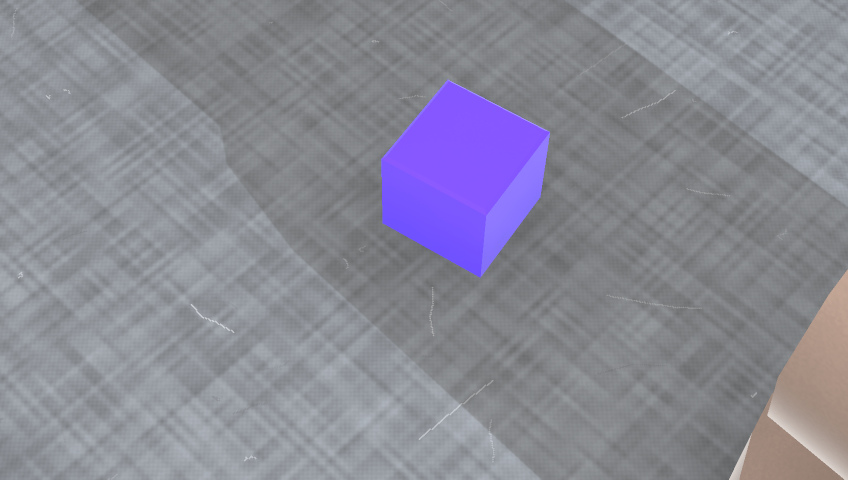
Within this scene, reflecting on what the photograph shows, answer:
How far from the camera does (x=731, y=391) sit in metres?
0.37

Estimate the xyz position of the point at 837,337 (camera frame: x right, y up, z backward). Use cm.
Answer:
(6.9, -1.6, -23.4)

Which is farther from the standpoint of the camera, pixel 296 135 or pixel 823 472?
pixel 296 135

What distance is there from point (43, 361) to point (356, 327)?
83mm

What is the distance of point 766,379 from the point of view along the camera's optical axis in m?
0.37

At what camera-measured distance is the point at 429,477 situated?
35.3 cm

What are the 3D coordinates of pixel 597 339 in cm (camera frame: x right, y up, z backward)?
(4.6, -2.7, -37.5)

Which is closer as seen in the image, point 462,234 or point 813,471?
point 813,471

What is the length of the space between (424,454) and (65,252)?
11.6 cm

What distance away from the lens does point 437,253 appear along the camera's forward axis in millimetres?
388

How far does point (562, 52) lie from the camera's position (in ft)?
1.41

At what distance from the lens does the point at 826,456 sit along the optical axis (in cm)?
26.0

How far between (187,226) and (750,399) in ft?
0.53

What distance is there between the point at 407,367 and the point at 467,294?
0.03 meters

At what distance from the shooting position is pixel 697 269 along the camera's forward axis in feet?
1.27

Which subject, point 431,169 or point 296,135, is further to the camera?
point 296,135

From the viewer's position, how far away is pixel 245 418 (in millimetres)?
361
